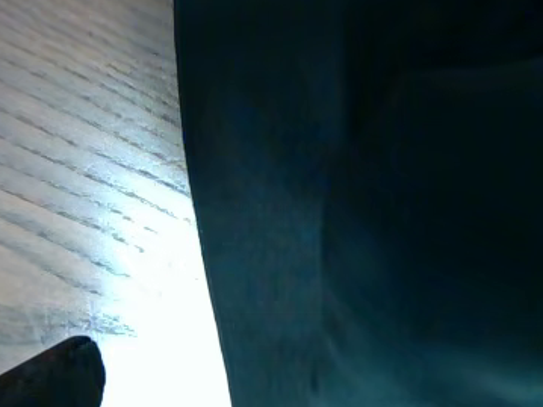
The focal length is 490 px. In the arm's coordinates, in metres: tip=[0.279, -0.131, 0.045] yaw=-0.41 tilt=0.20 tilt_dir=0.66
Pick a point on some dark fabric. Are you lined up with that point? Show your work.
Dark fabric: pixel (501, 142)
Spot straight below the gripper: (314, 253)
Offset right in the image ≈ 0.050 m
Offset up in the image ≈ 0.034 m
Image right, in the arm's axes = (cos(yaw), sin(yaw)) = (cos(-0.41), sin(-0.41)) = (0.917, -0.399)
Image up, in the arm's axes = (-sin(yaw), cos(yaw)) = (0.399, 0.917)
Move = offset right · image right + offset up · image up = 0.050 · (0.917, -0.399) + 0.034 · (0.399, 0.917) = (0.059, 0.011) m
New position = tip + move = (0.279, -0.131) + (0.059, 0.011) = (0.338, -0.120) m
Distance to move = √(0.059² + 0.011²) = 0.060 m
Lined up (within 0.02 m)? 0.060 ≥ 0.02, so no
